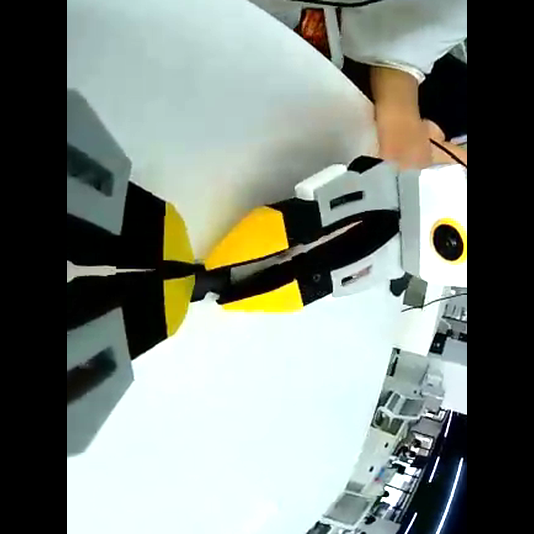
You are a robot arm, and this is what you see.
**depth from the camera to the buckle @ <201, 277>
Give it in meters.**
Approximately 0.146 m

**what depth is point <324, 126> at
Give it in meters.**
Approximately 0.209 m

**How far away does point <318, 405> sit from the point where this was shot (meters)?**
Approximately 0.309 m

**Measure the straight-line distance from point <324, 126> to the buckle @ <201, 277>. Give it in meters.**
Approximately 0.174 m

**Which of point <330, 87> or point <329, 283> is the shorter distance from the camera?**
Point <329, 283>

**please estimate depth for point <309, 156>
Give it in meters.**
Approximately 0.201 m

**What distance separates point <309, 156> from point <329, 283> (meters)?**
Approximately 0.110 m

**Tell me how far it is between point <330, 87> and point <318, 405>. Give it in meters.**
Approximately 0.379 m

